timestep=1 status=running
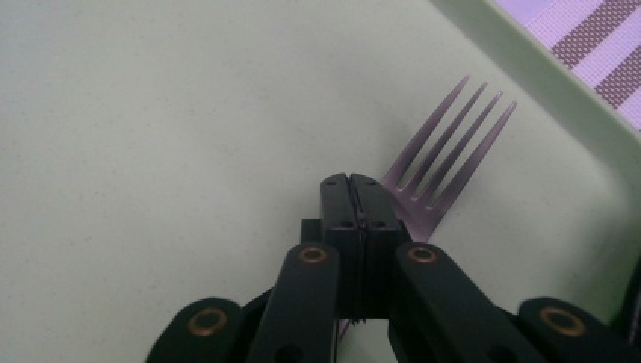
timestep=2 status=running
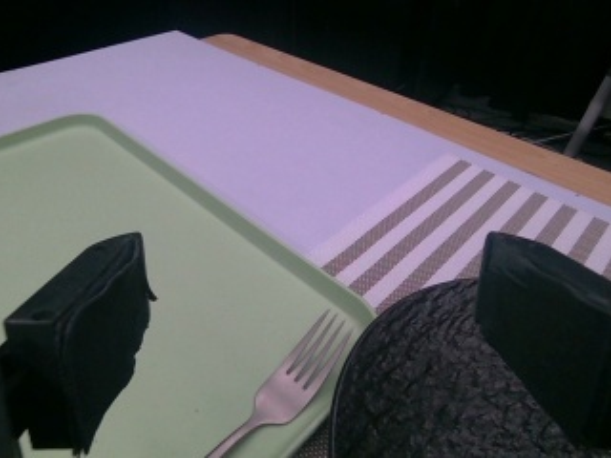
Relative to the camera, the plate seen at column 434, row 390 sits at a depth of 20.6 centimetres.
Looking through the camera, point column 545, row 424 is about 20.1 centimetres away.
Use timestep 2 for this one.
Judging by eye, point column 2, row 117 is 42.3 centimetres from the camera.
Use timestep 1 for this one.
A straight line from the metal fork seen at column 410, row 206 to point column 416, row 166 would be 2.6 centimetres long.
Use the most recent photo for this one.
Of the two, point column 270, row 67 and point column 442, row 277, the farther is point column 270, row 67.
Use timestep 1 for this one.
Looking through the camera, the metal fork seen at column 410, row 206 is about 9.7 centimetres away.
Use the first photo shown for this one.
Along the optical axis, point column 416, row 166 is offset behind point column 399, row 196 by 2.0 centimetres.
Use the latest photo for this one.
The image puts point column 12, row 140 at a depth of 36.9 centimetres.
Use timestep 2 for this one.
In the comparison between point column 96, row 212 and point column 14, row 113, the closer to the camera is point column 96, row 212.
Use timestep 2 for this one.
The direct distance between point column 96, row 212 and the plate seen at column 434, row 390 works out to 26.1 centimetres.
